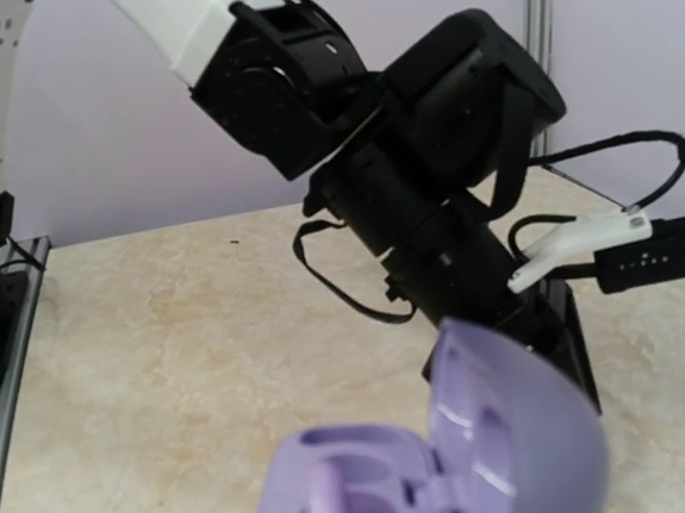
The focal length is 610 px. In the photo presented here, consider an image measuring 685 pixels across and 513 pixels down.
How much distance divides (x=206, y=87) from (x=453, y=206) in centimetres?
13.7

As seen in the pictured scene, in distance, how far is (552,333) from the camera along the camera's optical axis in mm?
286

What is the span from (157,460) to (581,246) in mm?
298

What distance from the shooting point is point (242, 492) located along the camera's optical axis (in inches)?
14.20

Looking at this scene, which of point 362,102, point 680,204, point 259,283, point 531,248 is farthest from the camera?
point 680,204

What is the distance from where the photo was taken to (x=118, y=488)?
1.197ft

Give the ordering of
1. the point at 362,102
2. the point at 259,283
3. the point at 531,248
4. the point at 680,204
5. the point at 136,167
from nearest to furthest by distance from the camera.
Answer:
the point at 362,102 → the point at 531,248 → the point at 259,283 → the point at 680,204 → the point at 136,167

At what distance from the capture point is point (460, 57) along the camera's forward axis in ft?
0.851

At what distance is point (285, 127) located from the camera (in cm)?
28.7

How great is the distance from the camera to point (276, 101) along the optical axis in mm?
283

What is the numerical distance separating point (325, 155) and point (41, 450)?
0.979 feet

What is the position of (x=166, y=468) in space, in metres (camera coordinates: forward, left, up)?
(0.381, 0.117, -0.140)

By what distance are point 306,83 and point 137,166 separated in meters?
0.552

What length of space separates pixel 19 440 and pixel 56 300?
22.1 cm

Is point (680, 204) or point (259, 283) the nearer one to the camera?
point (259, 283)

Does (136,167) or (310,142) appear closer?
(310,142)

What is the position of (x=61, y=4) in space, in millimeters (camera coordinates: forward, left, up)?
(656, 335, 302)

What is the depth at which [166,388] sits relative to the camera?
459mm

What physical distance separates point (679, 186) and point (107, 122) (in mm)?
720

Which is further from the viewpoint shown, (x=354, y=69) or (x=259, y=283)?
(x=259, y=283)

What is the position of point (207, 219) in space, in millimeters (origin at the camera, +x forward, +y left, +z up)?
(773, 173, 48)

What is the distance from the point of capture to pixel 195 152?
0.788 metres

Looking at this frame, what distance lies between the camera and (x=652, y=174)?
73.2 cm
